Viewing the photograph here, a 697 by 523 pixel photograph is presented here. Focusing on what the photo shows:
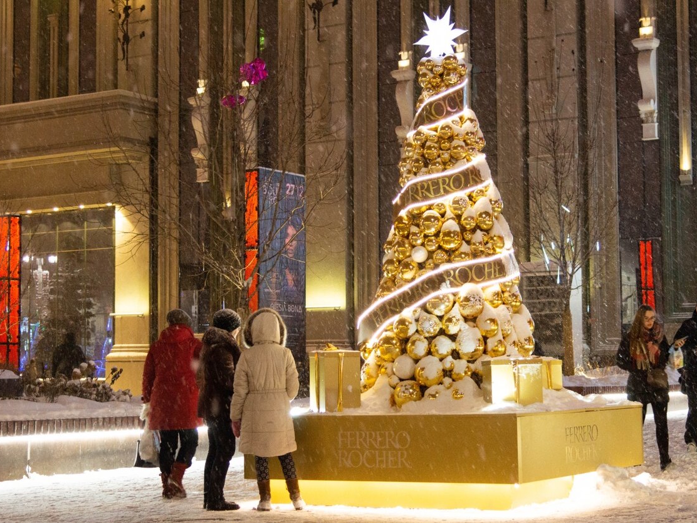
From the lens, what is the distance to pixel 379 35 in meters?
24.1

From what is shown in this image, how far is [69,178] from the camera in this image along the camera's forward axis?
25.8 m

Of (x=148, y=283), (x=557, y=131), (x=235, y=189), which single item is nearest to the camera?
(x=235, y=189)

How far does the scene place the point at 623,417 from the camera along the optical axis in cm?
949

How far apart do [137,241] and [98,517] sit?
17506mm

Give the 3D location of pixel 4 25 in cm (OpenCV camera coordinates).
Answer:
(-892, -611, 2860)

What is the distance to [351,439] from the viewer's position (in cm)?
867

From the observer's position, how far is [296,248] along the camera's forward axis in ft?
63.6

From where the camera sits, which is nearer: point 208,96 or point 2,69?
point 208,96

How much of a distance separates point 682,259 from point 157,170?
12030 millimetres

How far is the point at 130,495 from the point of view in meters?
10.3

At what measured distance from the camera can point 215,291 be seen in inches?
824

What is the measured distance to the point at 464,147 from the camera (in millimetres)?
9764

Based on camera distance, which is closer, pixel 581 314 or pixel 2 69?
pixel 581 314

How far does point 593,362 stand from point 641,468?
1075 centimetres

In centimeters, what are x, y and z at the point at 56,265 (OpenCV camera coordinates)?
(-723, 10, 2731)

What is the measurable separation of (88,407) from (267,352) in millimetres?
6490

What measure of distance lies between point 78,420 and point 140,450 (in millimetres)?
2721

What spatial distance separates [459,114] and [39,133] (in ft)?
58.6

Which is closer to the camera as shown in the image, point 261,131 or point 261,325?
point 261,325

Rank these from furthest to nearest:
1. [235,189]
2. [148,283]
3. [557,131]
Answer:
1. [148,283]
2. [557,131]
3. [235,189]

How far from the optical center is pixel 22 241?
27502 mm

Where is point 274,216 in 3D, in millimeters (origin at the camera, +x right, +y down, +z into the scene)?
(-1202, -731, 17981)
